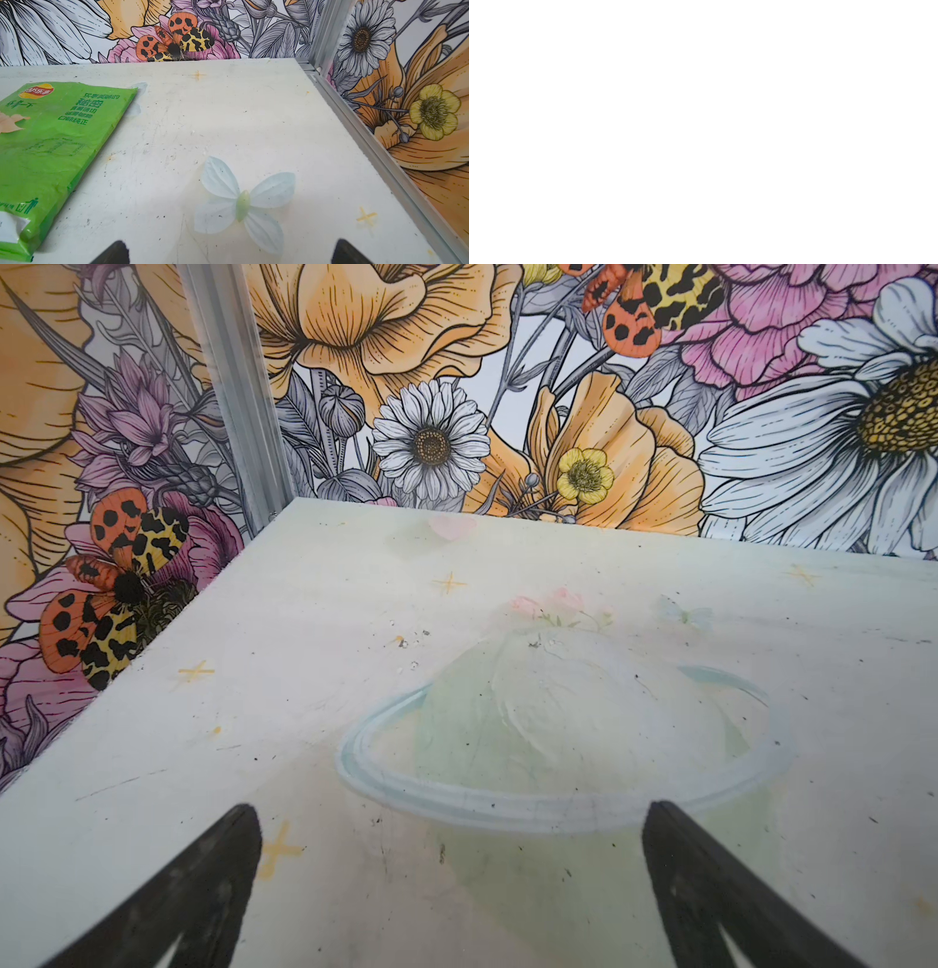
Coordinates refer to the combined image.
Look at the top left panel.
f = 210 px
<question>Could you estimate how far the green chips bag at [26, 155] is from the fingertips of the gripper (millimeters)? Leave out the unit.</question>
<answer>241</answer>
